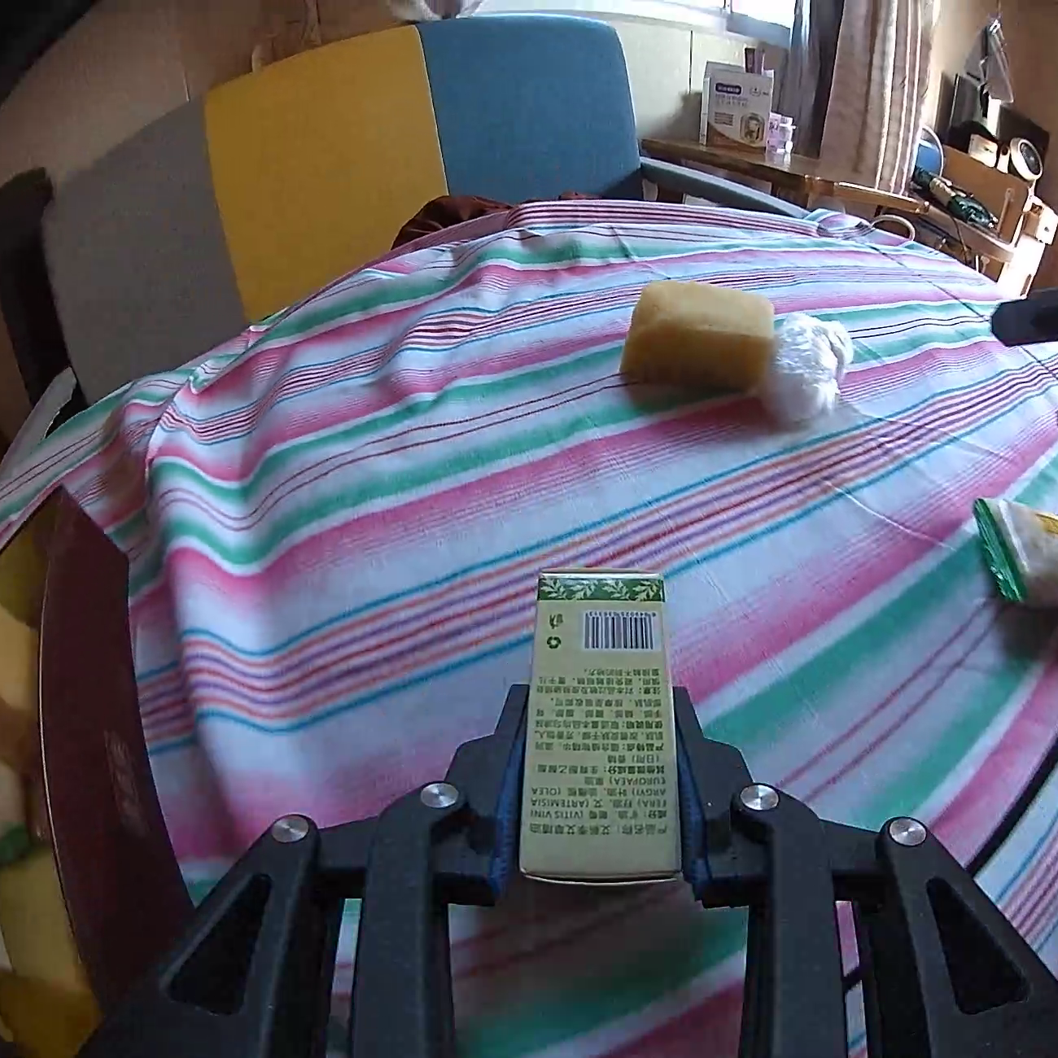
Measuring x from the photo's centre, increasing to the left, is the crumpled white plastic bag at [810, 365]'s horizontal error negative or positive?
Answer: negative
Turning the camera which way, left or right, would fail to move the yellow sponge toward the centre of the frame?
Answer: left
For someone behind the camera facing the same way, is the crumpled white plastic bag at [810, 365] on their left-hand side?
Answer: no
